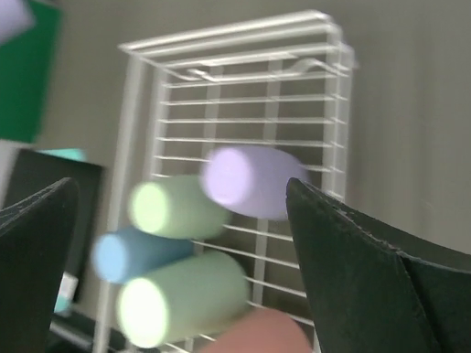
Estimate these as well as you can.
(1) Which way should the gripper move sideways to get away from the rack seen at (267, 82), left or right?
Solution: left
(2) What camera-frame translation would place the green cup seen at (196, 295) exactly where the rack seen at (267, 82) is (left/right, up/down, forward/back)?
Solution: right by 0.099 m / up by 0.225 m / forward by 0.145 m
